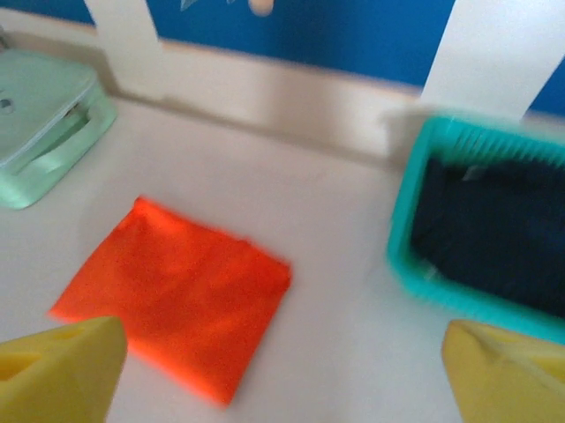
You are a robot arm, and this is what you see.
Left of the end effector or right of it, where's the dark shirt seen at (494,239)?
right
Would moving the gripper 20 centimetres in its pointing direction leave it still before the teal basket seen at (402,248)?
yep
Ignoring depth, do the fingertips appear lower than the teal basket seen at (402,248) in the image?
yep
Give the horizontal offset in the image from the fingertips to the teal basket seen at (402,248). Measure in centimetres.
right: 12.9 centimetres
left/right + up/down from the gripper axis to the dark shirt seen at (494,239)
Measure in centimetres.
right: 24.2 centimetres; down: 13.4 centimetres
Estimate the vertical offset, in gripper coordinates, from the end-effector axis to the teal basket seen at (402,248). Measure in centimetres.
down: 13.4 centimetres
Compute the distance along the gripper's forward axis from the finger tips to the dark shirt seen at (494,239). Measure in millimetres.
approximately 273 millimetres
